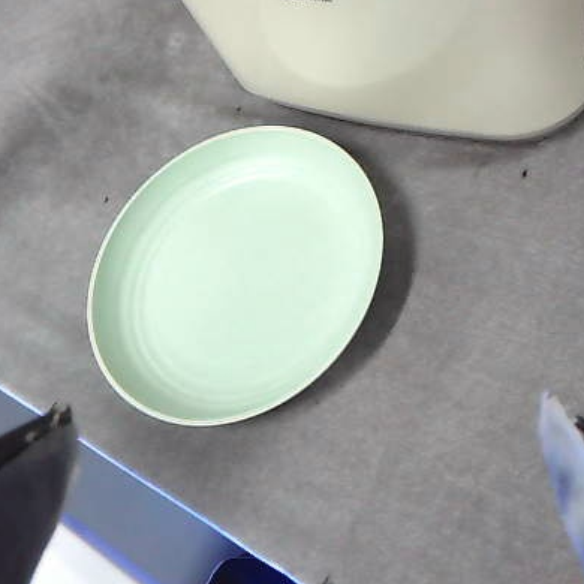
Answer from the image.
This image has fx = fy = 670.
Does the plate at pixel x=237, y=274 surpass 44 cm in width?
No.

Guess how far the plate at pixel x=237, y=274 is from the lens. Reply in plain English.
Relative to the camera, the plate at pixel x=237, y=274 sits at a depth of 16.9 in.

